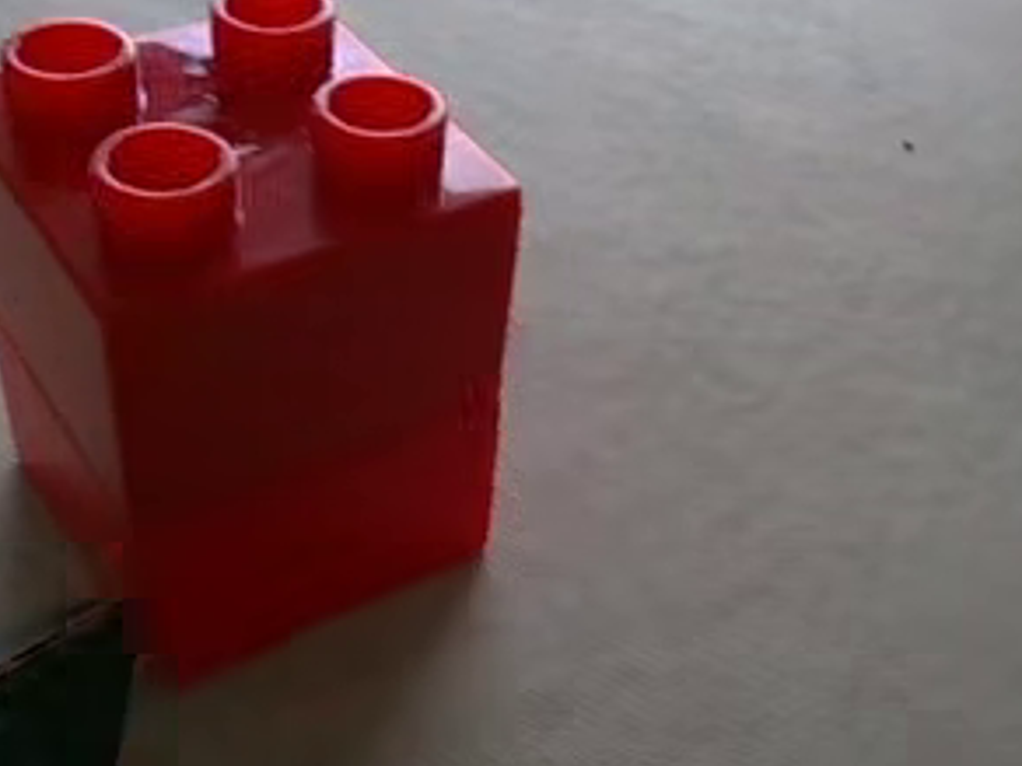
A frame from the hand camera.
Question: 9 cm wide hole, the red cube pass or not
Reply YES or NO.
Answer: YES

